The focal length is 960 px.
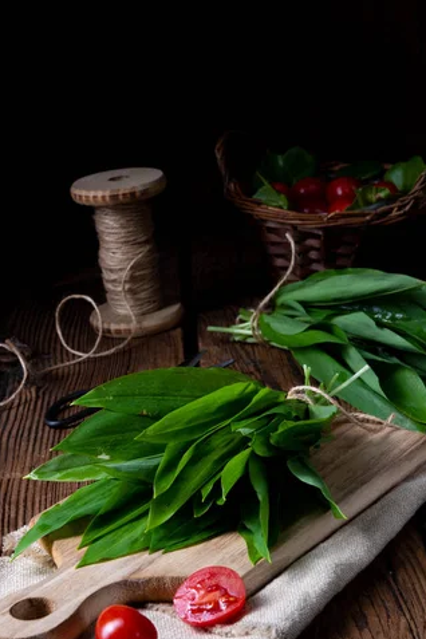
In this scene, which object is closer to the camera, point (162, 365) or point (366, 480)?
point (366, 480)

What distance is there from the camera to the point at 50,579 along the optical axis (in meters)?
1.25

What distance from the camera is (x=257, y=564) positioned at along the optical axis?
1.28 metres

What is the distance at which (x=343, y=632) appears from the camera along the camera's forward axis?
1.22m

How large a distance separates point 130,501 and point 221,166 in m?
1.27

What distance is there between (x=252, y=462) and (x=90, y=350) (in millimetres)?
1003

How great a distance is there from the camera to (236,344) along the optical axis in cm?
223

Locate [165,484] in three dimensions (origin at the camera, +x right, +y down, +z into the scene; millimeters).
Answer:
(-65, 227, 1325)

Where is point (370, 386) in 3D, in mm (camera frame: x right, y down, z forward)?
(295, 125, 1794)

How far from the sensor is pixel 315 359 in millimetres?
1940

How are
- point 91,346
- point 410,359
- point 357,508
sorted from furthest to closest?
1. point 91,346
2. point 410,359
3. point 357,508

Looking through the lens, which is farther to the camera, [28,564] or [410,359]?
[410,359]

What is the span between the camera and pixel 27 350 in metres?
2.23

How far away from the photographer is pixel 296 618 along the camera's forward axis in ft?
3.91

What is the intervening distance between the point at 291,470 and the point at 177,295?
1.24 m

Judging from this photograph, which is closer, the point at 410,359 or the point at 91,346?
the point at 410,359

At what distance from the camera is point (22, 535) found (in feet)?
4.72

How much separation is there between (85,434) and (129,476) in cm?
13

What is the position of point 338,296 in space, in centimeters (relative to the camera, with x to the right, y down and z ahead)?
(27, -5, 203)

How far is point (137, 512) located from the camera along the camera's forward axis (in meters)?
1.37

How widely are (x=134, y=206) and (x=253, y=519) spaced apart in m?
1.11

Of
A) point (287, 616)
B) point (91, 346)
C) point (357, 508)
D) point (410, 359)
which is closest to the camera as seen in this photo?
point (287, 616)

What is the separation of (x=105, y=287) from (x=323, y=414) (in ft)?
3.62
